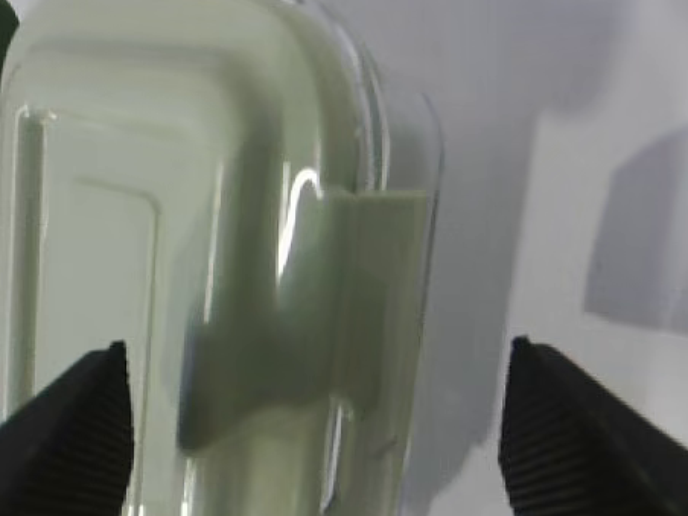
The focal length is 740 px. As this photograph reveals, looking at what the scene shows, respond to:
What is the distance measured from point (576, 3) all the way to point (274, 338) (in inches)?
3.28

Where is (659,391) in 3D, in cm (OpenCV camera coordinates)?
(5.6, 2.4, 13.6)

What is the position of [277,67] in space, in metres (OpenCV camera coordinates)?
(-0.010, -0.029, 0.112)

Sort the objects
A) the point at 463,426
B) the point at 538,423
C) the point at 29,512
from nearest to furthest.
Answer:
the point at 29,512 → the point at 538,423 → the point at 463,426

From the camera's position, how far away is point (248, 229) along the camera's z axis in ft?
0.375

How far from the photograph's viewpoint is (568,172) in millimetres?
143

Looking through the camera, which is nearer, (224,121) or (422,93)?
(224,121)

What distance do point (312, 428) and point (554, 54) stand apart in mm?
83

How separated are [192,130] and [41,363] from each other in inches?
2.86

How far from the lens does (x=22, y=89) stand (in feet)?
0.491

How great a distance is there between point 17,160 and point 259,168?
0.226 feet

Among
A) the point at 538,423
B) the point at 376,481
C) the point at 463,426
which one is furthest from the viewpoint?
the point at 463,426

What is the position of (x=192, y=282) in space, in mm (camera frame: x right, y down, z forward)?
(-25, 4, 120)

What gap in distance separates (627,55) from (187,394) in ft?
0.317

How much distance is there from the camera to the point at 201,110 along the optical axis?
0.115 m

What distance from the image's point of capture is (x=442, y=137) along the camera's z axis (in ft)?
0.526

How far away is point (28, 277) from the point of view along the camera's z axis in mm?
158

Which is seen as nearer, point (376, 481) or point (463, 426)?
point (376, 481)

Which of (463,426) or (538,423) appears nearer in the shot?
(538,423)

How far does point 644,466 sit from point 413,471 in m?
0.093

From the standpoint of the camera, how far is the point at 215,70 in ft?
0.377

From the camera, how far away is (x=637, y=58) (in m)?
0.133

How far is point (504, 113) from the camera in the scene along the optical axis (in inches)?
5.92
